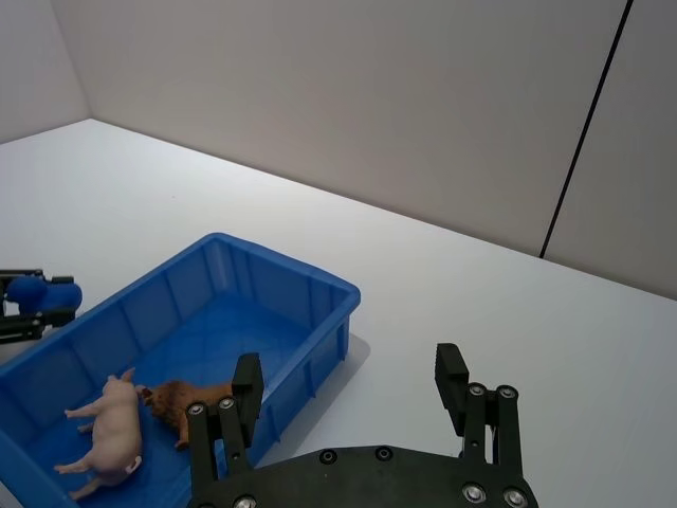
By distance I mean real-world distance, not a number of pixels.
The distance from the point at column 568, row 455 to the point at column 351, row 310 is 0.195m.
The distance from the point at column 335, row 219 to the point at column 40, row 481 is 0.422m.
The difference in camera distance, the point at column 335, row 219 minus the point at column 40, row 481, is 0.348m.
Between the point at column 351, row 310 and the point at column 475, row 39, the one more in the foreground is the point at column 351, row 310.
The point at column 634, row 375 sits 0.365m from the camera.
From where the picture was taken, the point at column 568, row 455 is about 0.309m away.
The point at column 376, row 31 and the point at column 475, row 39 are 0.118m apart.
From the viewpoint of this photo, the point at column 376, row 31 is 0.484m away.
